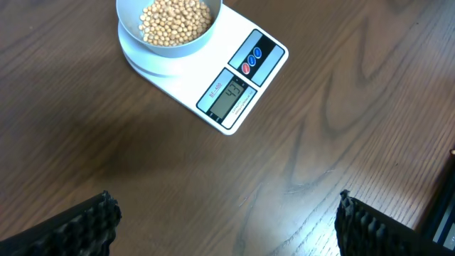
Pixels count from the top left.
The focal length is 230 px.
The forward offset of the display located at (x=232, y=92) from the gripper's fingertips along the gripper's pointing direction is 9 in.
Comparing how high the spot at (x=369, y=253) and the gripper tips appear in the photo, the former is lower.
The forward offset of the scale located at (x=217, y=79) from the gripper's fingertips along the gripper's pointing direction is 9 in.
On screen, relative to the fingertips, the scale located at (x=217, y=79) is higher.
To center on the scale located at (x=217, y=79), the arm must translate left.
